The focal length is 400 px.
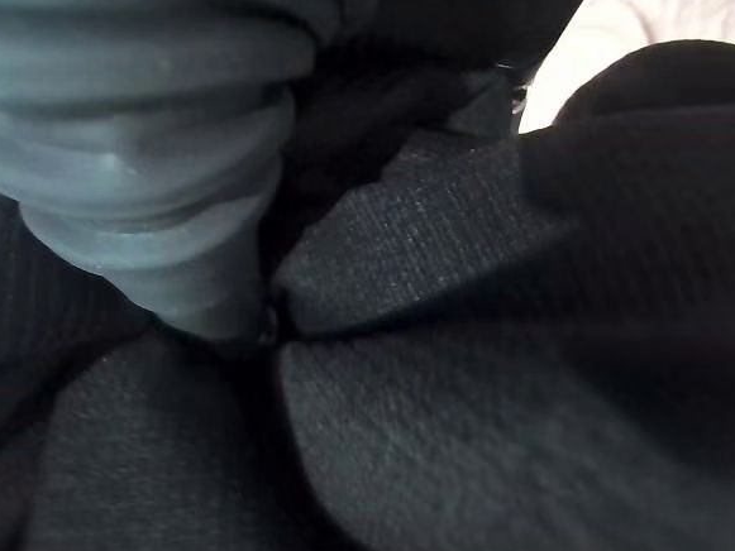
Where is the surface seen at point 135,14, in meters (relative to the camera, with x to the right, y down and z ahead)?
(-0.023, -0.026, 0.040)

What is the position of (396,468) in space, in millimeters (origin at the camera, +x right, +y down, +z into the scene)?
(3, 22, 45)

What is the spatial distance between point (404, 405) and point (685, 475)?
26mm

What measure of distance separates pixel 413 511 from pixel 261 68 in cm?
5.5

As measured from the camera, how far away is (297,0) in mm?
52

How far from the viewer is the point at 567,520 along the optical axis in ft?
0.127

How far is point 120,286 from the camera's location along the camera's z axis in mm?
56

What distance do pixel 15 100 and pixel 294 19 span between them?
3.4 centimetres

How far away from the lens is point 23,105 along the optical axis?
4.1cm

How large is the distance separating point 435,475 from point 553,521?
0.012 meters

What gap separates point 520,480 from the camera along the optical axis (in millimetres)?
41

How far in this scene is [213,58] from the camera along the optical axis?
46 millimetres

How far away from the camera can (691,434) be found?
38 mm

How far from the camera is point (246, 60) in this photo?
0.048m

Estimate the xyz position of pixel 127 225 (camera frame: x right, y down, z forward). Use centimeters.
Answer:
(-3.2, -0.7, 5.1)

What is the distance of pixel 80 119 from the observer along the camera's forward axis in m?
0.044

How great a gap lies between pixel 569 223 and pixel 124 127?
5.1 cm
